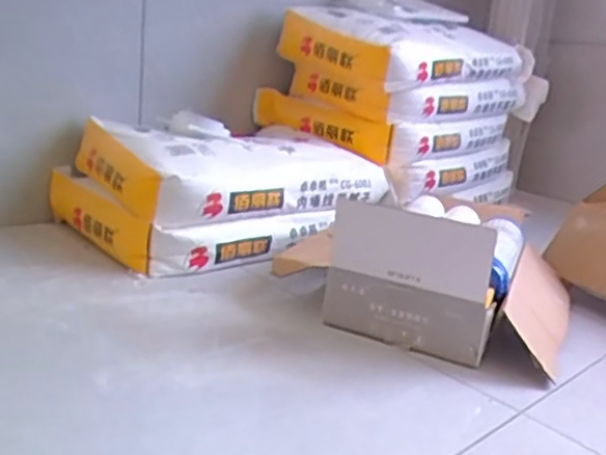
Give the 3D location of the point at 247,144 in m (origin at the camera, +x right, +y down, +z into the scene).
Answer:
(-0.089, -0.132, 1.011)

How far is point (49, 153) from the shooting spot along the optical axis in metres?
1.017

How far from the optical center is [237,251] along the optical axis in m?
0.936

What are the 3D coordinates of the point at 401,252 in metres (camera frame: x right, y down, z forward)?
(0.112, 0.029, 0.718)

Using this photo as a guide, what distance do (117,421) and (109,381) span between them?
66 millimetres

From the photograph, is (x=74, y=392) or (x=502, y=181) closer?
(x=74, y=392)

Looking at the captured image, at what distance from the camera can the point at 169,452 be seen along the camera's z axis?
532 millimetres

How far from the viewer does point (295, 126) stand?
1.250 m

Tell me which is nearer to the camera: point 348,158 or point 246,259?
point 246,259

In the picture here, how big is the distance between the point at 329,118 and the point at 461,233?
58.6 centimetres

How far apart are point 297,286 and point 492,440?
0.467 metres

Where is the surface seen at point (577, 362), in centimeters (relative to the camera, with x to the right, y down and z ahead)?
(33.6, 16.4, 77.0)

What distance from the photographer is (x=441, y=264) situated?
0.707 metres

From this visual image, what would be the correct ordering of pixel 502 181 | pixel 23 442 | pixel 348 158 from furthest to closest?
pixel 502 181, pixel 348 158, pixel 23 442

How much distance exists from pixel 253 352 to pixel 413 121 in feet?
2.051

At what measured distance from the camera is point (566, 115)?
1677 mm

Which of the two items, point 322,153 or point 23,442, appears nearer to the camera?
point 23,442

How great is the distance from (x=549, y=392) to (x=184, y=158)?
0.575m

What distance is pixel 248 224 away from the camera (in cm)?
96.1

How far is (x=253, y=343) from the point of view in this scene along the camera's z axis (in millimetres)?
737

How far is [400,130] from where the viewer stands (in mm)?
1154

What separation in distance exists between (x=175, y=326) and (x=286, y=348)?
0.472 ft

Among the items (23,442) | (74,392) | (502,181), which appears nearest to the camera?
(23,442)
